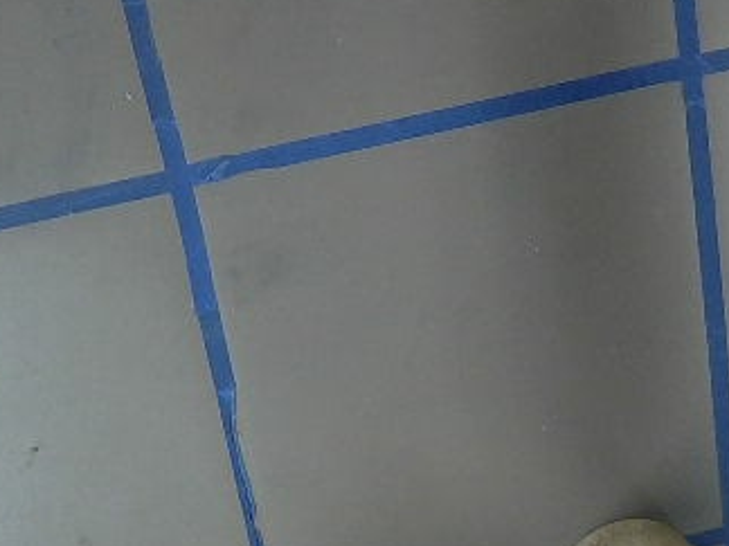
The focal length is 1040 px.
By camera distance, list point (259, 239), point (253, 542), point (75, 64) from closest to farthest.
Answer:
1. point (75, 64)
2. point (259, 239)
3. point (253, 542)

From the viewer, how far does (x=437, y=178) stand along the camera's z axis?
0.48m

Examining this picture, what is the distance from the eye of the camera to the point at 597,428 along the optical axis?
20.48 inches

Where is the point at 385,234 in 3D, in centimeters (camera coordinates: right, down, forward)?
(1.0, -1.8, 48.1)

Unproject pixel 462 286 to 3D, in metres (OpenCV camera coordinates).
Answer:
(0.046, 0.006, 0.493)

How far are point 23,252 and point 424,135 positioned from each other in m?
0.19

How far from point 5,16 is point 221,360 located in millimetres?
178

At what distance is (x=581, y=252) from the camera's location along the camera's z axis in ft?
1.63

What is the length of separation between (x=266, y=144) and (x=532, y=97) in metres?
0.12

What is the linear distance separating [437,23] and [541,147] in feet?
0.24

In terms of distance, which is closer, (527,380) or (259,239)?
(259,239)

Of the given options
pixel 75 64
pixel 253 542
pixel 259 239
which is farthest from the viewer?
pixel 253 542

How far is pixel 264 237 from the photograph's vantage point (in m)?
0.47

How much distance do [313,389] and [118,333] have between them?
0.314ft

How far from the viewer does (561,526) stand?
20.86 inches

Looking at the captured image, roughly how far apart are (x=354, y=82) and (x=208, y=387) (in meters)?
0.16

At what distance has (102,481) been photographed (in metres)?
0.49

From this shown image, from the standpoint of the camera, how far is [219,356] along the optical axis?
482 mm

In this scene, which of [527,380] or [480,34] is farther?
[527,380]

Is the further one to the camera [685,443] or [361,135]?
[685,443]

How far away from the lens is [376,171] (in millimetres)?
474

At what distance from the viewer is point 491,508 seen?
52.2 cm

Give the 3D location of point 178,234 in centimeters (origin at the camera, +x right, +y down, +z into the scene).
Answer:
(-8.4, -1.7, 46.6)
